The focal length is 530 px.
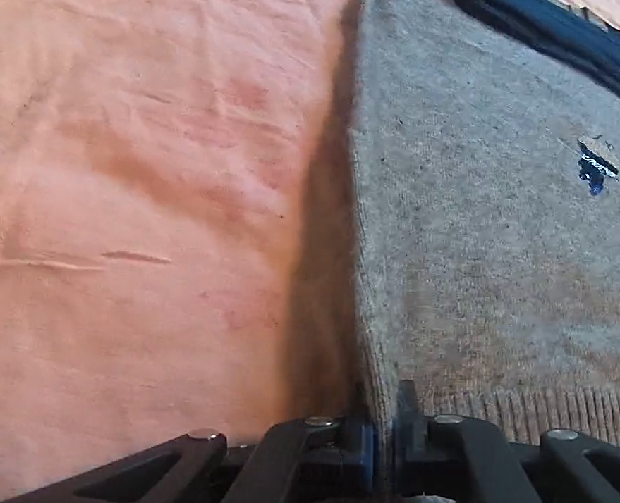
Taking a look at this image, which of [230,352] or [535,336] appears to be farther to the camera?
[535,336]

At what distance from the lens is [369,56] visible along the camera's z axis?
26.6 centimetres

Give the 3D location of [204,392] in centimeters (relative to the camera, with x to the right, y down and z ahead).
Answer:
(-3.1, 3.9, 14.4)

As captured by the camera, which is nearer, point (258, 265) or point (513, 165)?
point (258, 265)

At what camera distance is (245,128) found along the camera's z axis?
21.0 cm

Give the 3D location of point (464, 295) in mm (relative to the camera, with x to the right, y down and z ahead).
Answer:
(57, 16, 191)

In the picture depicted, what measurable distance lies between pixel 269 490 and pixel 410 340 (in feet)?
0.35

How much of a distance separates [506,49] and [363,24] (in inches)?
5.46

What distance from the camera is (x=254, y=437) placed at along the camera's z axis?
141 mm

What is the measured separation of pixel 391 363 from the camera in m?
0.15

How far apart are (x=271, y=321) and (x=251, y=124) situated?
89 mm

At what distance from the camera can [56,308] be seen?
0.14 meters

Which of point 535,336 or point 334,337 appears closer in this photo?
point 334,337

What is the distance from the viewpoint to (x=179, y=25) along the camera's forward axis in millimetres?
238

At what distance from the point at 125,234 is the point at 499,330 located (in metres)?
0.14

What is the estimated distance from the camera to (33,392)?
4.98 inches

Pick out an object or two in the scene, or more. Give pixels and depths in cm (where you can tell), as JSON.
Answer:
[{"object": "pink bedsheet", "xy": [71, 118], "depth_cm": 18.5}, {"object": "grey knitted sweater", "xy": [530, 237], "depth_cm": 22.7}, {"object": "dark navy collar band", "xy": [537, 12]}]

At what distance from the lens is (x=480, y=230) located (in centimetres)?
21.7
